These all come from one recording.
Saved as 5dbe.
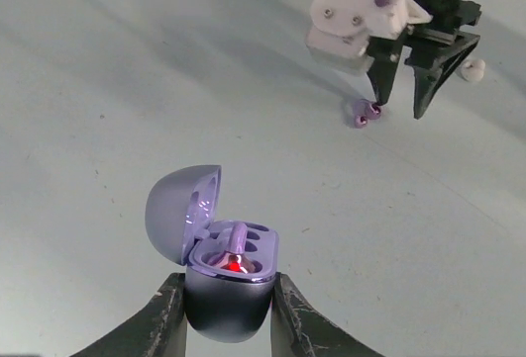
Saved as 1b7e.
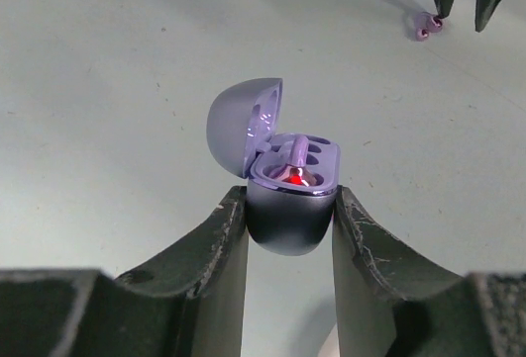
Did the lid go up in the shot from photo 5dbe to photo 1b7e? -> Yes.
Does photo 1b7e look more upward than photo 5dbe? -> No.
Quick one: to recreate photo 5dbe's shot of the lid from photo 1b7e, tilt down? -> No.
